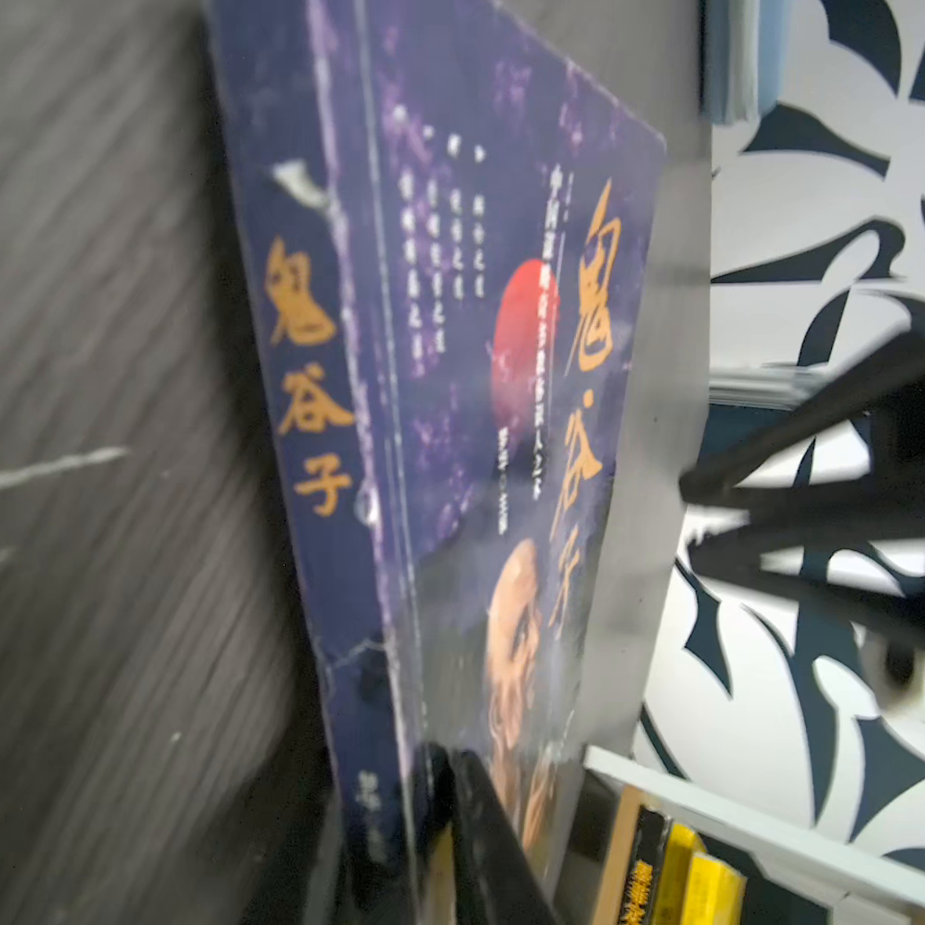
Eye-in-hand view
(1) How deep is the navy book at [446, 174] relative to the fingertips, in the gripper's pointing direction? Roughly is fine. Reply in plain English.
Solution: 15 millimetres.
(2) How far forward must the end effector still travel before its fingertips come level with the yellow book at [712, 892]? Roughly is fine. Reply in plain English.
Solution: Approximately 92 millimetres.
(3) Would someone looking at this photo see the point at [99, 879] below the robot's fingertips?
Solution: Yes.
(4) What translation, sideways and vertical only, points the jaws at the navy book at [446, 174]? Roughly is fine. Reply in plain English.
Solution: 5 millimetres right and 89 millimetres up should do it.
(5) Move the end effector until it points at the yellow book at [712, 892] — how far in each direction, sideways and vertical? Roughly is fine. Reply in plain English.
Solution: Approximately 158 millimetres right and 221 millimetres down.
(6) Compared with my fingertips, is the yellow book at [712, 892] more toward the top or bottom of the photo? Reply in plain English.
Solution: The yellow book at [712, 892] is nearer the bottom of the photo than the fingertips.
